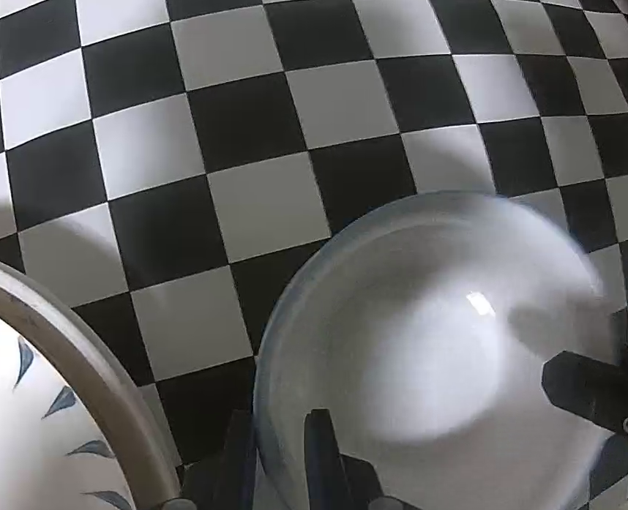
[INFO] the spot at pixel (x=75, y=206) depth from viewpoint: 0.17 meters
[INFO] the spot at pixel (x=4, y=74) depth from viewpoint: 0.16 meters
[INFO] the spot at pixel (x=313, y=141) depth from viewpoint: 0.19 meters
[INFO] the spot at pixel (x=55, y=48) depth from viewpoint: 0.17 meters
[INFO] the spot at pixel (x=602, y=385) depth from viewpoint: 0.11 meters
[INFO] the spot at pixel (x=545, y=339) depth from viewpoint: 0.14 meters
